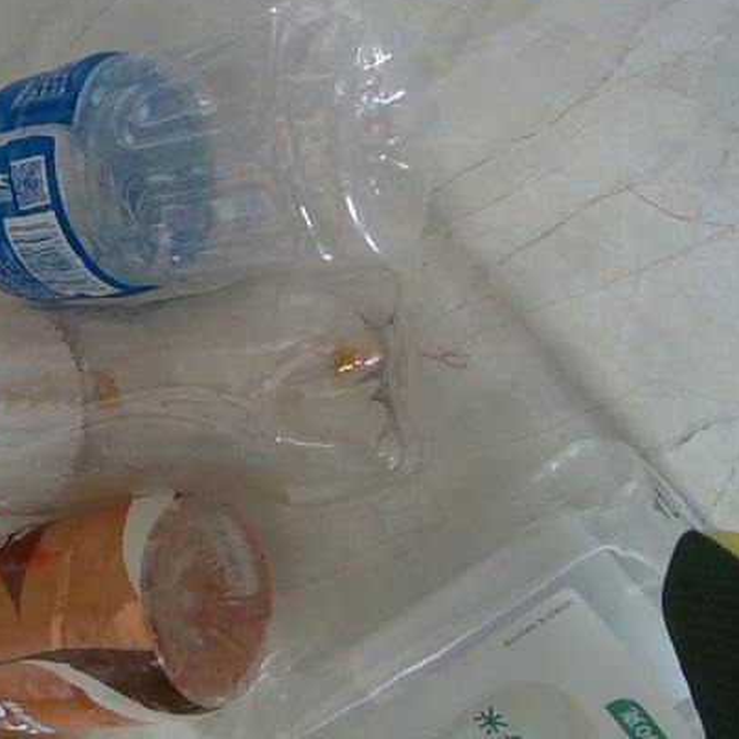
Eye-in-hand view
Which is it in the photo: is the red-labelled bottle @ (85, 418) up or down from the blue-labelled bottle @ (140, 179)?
down
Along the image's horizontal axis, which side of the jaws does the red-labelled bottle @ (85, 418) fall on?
left
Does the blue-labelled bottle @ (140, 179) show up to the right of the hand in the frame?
No
